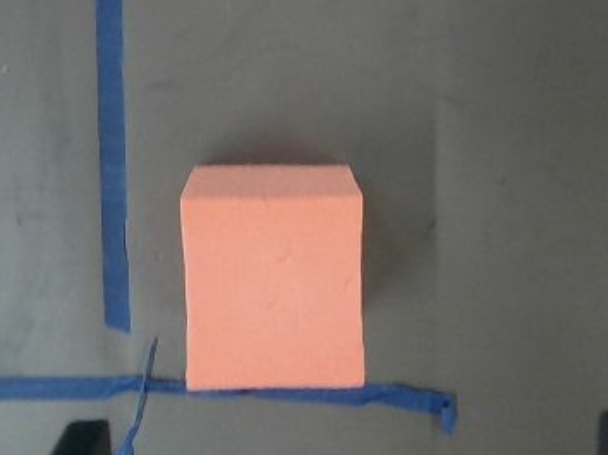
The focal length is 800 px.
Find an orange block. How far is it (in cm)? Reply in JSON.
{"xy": [273, 230], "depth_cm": 24.8}
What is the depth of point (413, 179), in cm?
30.7
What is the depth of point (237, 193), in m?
0.256
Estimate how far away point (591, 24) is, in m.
0.299
